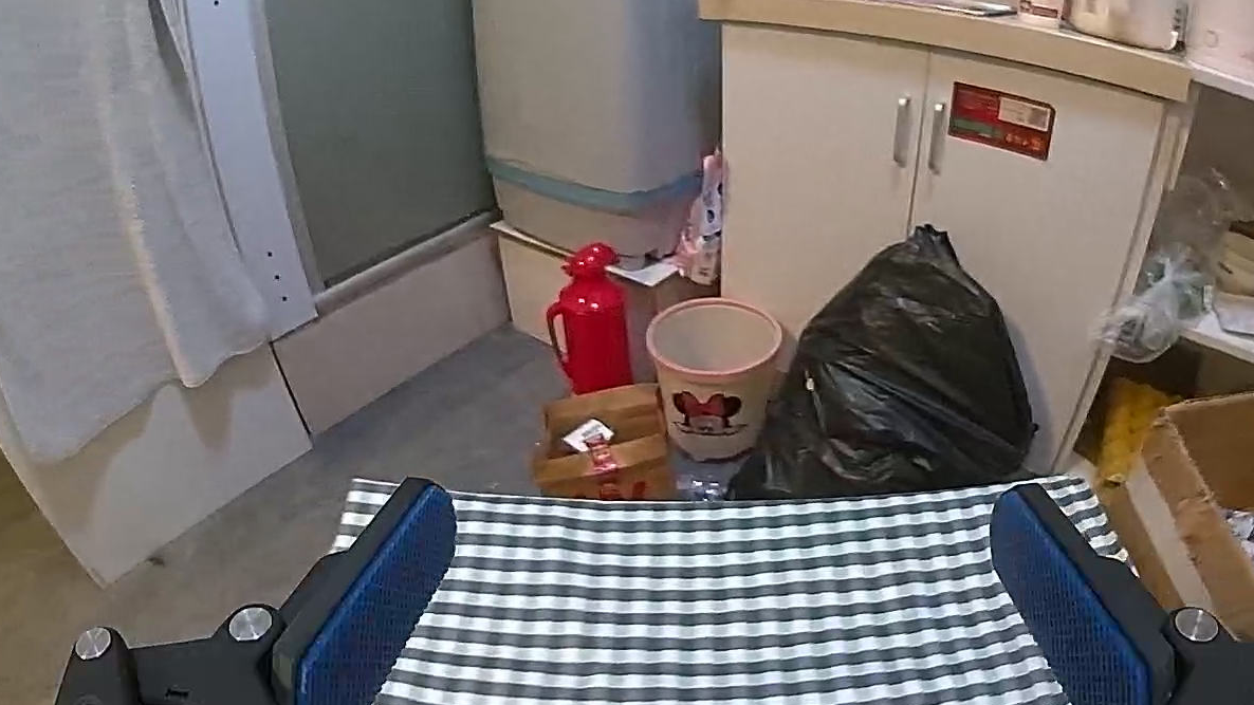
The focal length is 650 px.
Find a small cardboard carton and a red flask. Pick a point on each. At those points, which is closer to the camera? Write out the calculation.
Small cardboard carton: at (631, 465), depth ≈ 86.9 cm
Red flask: at (590, 346), depth ≈ 114.7 cm
Depths: 86.9 < 114.7
Answer: small cardboard carton
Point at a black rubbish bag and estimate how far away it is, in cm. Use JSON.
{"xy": [902, 394], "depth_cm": 89.4}
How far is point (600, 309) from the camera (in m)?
1.12
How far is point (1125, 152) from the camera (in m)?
0.71
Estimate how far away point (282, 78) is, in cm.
93.3
